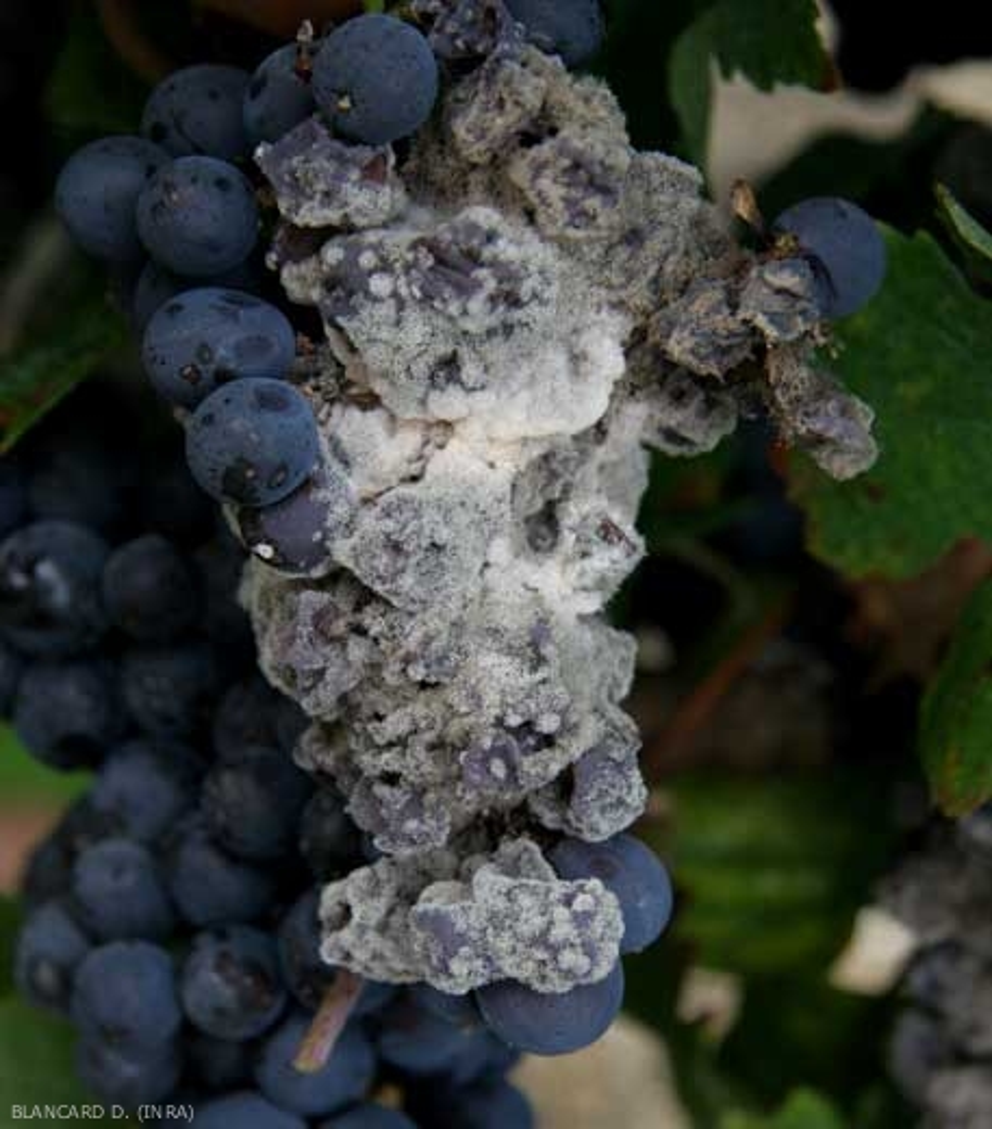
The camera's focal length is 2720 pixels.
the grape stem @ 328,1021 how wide Maybe 0.4 cm.
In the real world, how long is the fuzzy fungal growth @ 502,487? Around 10.7 cm, longest side.
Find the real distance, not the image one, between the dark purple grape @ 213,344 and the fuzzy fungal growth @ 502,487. Somewhere around 3.6 cm.
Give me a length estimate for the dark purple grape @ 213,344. I'd put the dark purple grape @ 213,344 at 1.7 cm.
